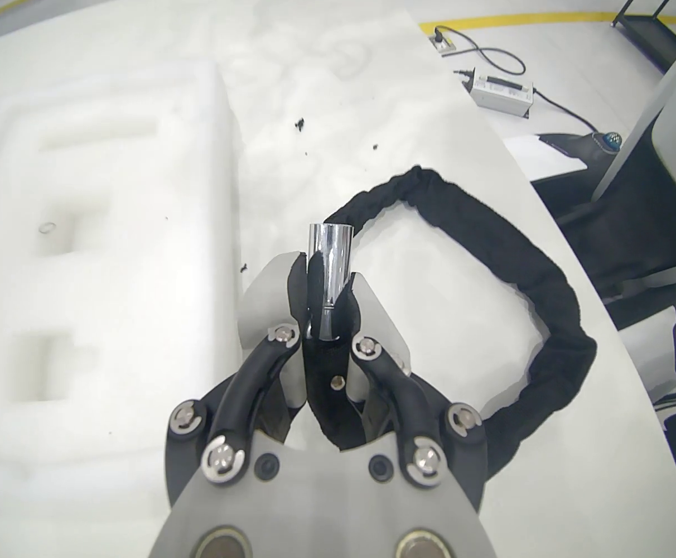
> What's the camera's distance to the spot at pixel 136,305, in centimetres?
15
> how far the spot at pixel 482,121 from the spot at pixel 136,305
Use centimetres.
34
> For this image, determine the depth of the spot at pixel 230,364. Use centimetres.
15
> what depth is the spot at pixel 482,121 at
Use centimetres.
27
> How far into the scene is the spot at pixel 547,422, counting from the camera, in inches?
7
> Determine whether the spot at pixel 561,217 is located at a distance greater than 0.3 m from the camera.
yes
